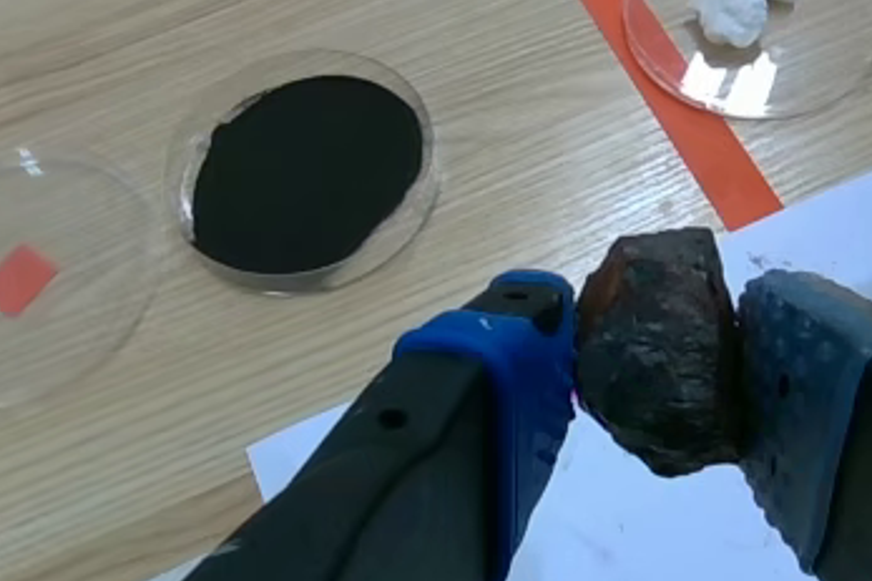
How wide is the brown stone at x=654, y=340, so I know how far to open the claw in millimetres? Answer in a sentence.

The brown stone at x=654, y=340 is roughly 23 millimetres across.

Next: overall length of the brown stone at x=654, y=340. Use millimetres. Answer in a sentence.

The actual length of the brown stone at x=654, y=340 is close to 34 millimetres.

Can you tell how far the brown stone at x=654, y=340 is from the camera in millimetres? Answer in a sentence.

Looking through the camera, the brown stone at x=654, y=340 is about 133 millimetres away.

